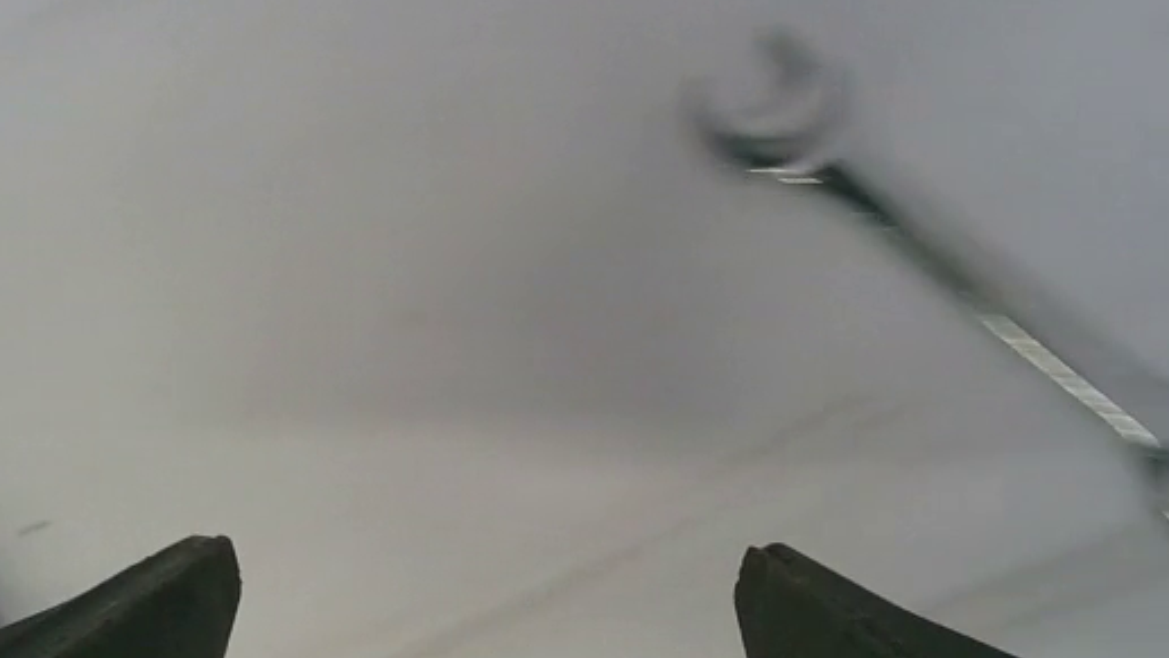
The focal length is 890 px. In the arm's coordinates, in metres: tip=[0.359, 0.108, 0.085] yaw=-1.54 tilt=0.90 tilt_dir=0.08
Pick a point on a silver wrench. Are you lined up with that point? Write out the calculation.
Silver wrench: pixel (1167, 423)
Spot straight below the gripper: (499, 532)
Offset right in the picture: about 0.160 m
Offset up in the picture: about 0.026 m
Picture right, in the arm's axes = (cos(yaw), sin(yaw)) = (cos(-1.54), sin(-1.54)) = (0.031, -1.000)
Picture up, in the arm's axes = (-sin(yaw), cos(yaw)) = (1.000, 0.031)
Move = offset right * picture right + offset up * picture up = 0.160 * (0.031, -1.000) + 0.026 * (1.000, 0.031) = (0.031, -0.159) m
New position = tip + move = (0.359, 0.108) + (0.031, -0.159) = (0.390, -0.051) m
Length of the move = sqrt(0.031^2 + (-0.159)^2) = 0.162 m
Lined up (within 0.02 m)? 0.162 >= 0.02, so no
